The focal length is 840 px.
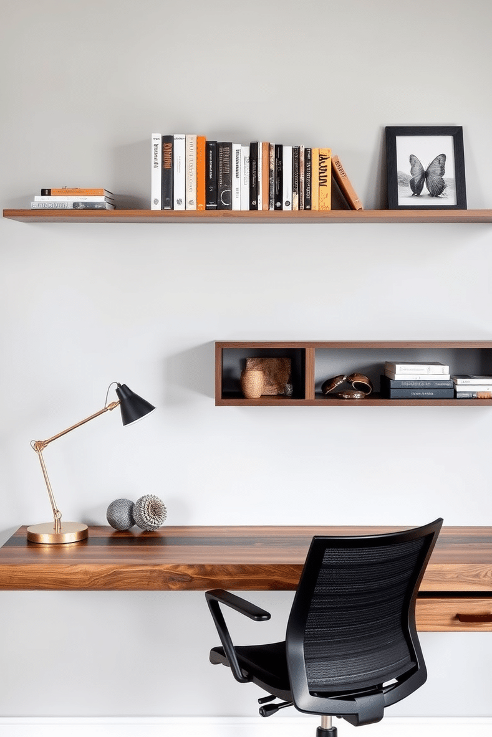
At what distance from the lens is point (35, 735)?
117 inches

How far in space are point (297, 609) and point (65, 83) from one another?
6.40 feet

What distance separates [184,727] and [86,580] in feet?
2.69

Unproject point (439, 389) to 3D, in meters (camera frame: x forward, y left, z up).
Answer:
(2.81, -0.65, -0.07)

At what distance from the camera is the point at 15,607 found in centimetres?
300

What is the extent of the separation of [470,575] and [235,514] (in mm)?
868

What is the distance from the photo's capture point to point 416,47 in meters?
2.95

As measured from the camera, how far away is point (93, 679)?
3.00 meters

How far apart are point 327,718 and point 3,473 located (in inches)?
55.0

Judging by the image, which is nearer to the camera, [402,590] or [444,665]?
[402,590]

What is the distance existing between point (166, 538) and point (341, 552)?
86 centimetres

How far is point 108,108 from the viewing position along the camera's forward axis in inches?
116

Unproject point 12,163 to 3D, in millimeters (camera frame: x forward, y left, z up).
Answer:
(2948, 819, 719)

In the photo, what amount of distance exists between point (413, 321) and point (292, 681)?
1.35 metres

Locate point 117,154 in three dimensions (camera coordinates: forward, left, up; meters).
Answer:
(2.96, 0.45, 0.75)

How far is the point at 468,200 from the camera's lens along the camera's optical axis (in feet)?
9.73

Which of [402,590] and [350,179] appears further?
[350,179]

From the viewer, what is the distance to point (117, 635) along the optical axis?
118 inches

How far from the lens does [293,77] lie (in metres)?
2.95

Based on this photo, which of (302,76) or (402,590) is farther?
(302,76)

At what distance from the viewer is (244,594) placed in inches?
117
